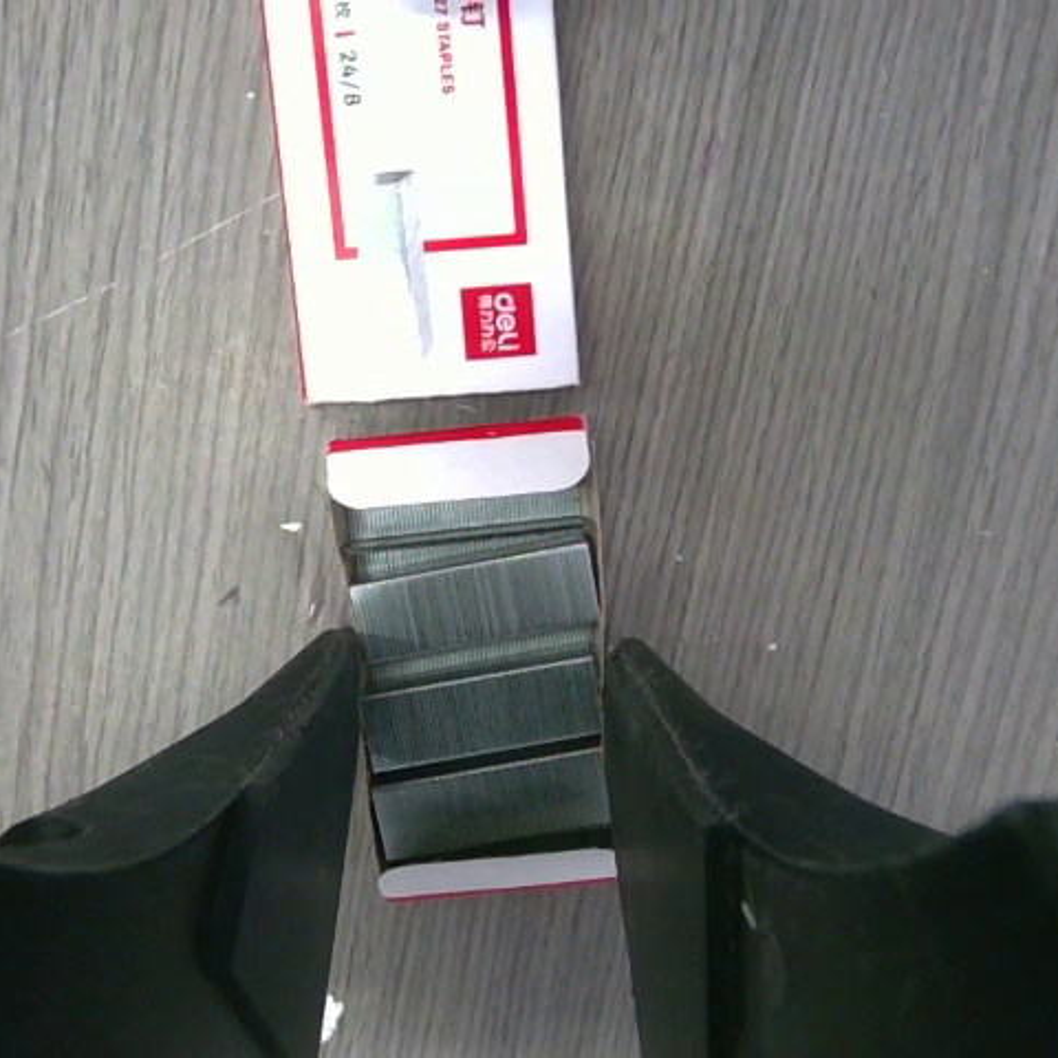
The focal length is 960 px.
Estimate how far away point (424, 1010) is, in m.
0.161
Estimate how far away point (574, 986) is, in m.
0.161
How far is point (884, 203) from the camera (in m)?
0.142
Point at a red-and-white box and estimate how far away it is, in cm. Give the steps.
Location: (415, 89)
Opposite edges: (285, 203), (562, 183)
Apparent span = sqrt((562 - 285)^2 + (203 - 183)^2) = 278 px
Real span: about 3.8 cm
Distance from the camera = focal length * real span / apparent span = 960 * 3.8 / 278 = 13.1 cm
